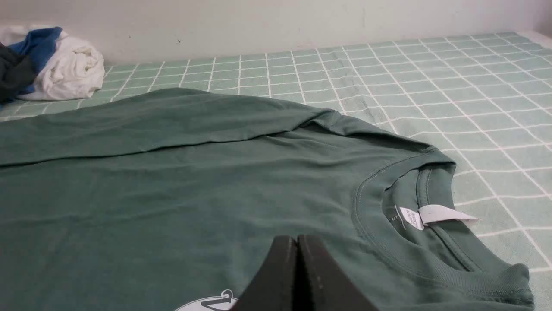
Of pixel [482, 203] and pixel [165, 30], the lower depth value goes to pixel [482, 203].
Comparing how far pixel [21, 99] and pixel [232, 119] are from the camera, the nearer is pixel [232, 119].
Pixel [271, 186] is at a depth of 403 millimeters.
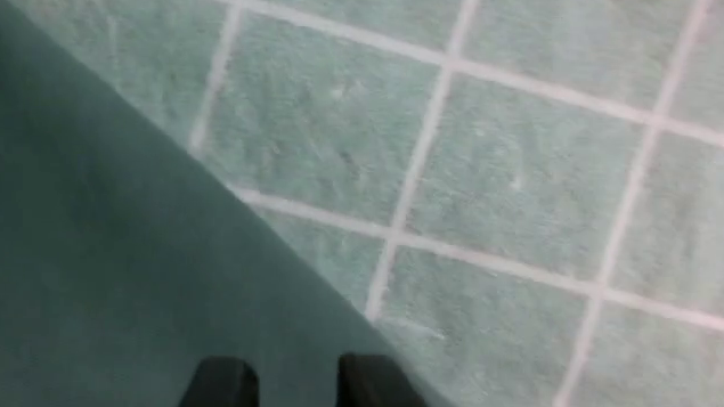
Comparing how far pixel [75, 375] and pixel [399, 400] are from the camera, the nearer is pixel [399, 400].
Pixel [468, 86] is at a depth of 226 millimeters.
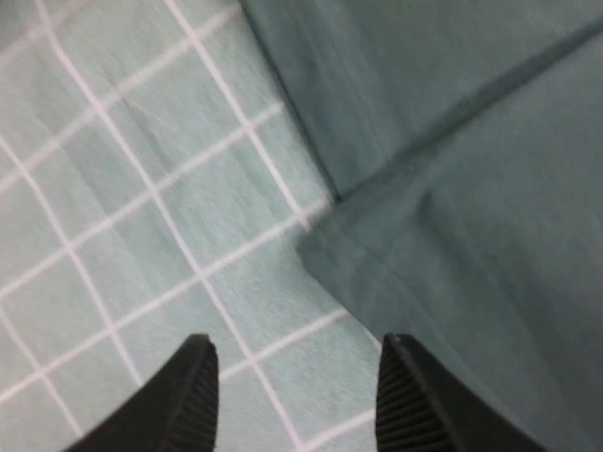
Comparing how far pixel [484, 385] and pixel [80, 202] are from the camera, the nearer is pixel [484, 385].
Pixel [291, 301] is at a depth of 214 millimeters.
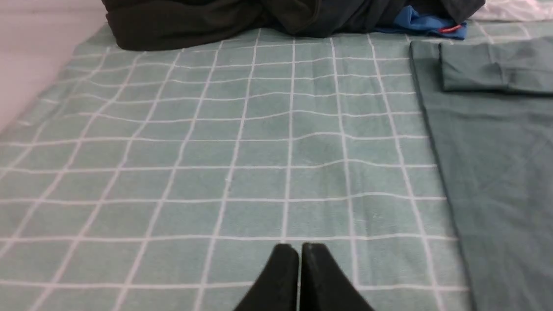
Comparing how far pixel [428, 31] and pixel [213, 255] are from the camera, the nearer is pixel [213, 255].
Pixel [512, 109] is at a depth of 406 millimeters.
